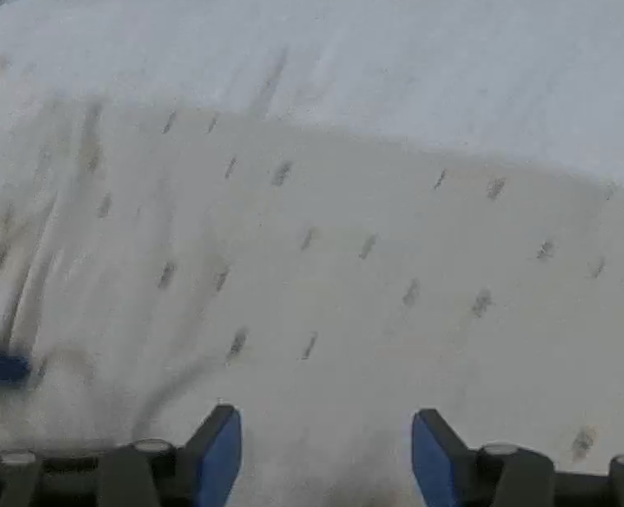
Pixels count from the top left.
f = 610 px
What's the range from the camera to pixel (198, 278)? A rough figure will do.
27 cm
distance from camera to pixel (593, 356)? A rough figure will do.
23 cm
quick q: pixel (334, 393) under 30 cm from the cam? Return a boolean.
true
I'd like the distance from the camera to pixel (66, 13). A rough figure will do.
81 cm
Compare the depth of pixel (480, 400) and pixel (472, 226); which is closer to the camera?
pixel (480, 400)
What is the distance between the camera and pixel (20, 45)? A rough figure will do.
67 cm
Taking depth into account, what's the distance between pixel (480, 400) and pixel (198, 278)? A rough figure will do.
13 cm
